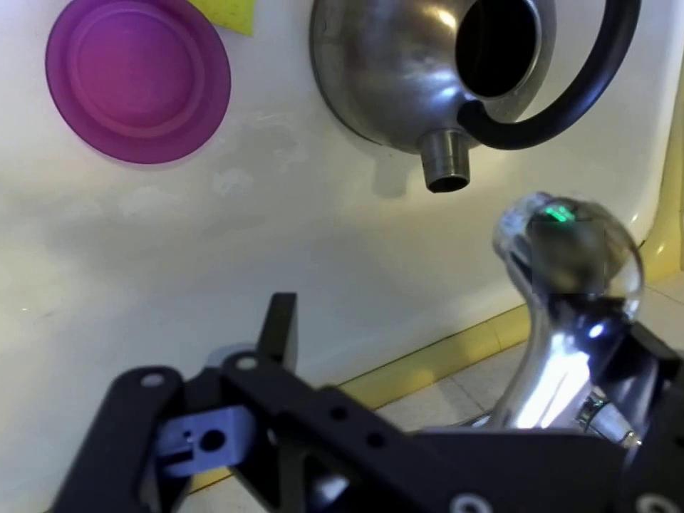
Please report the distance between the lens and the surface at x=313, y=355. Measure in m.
0.409 m or so.
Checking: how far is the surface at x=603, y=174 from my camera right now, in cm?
Maybe 50.1 cm.
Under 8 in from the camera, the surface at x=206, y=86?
no
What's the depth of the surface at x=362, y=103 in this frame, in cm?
I'd estimate 40.9 cm.
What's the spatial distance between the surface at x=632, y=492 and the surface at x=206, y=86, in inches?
My estimate is 15.4 in.
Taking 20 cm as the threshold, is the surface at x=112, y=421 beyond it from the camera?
no
